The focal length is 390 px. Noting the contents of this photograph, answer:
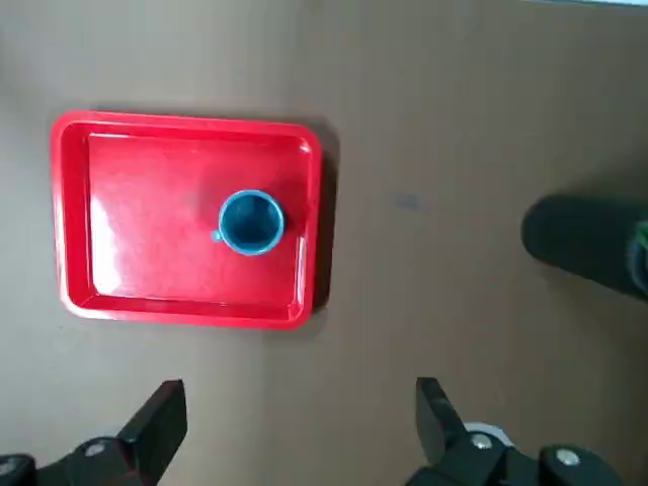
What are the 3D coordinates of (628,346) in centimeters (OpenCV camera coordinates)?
(43.6, 14.7, 56.0)

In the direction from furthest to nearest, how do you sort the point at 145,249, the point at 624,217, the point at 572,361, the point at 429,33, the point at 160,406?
the point at 572,361 > the point at 145,249 > the point at 429,33 > the point at 624,217 > the point at 160,406

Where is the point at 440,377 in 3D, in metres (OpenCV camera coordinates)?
(0.167, 0.192, 0.565)

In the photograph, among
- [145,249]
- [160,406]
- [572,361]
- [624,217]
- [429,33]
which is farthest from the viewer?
[572,361]

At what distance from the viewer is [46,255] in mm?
529

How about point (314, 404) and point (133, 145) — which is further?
point (314, 404)

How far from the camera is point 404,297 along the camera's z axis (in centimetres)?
54.4

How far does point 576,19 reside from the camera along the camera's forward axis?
0.48m

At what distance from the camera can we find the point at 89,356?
555 mm

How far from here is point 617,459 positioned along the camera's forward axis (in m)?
0.59

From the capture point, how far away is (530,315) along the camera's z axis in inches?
21.67

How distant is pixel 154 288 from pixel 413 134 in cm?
40.6

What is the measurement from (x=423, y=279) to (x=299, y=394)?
9.59 inches

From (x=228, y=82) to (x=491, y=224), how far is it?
39.1cm

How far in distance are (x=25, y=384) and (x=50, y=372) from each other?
0.04 metres

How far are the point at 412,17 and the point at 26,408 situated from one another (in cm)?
75.7

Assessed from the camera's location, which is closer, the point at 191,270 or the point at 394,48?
the point at 394,48

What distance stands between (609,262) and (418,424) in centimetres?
34.2

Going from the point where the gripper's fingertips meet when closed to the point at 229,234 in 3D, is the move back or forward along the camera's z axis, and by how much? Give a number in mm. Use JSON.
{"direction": "forward", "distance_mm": 311}

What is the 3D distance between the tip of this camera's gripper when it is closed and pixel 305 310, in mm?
360

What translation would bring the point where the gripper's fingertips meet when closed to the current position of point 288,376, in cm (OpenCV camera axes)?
(-4.5, 13.4, 40.7)

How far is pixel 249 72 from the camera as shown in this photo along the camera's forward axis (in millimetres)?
491

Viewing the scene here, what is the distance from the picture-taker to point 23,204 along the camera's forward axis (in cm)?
51.7

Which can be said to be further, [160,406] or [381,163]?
[381,163]

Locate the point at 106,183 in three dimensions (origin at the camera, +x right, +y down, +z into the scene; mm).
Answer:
(-288, -80, 513)

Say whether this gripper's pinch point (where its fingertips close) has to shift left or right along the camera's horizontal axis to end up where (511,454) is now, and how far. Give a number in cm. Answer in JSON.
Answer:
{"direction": "right", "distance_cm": 5.4}

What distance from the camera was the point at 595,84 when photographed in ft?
1.63
